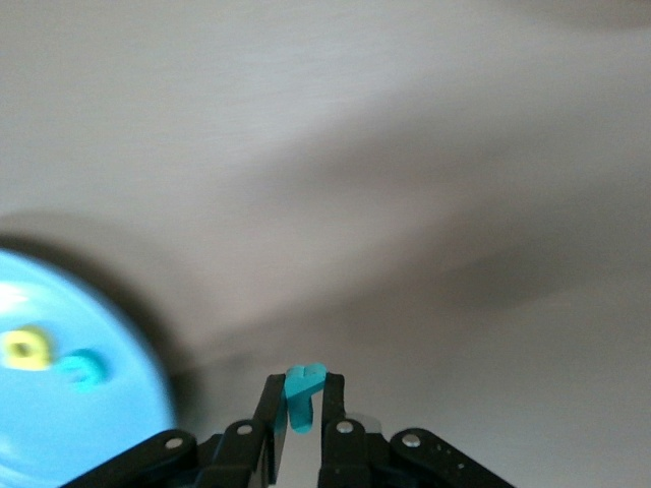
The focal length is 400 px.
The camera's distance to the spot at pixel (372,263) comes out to 20.1 cm.
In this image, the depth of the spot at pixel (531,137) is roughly 17.7 cm.
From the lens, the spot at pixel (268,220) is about 19.8 cm away.
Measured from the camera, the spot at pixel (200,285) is 21.2 cm away.
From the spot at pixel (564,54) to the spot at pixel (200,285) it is 20.2 cm.
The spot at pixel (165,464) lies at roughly 10.1 cm from the camera.
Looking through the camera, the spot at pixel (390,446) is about 11.0 cm away.
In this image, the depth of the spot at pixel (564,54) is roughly 16.5 cm.
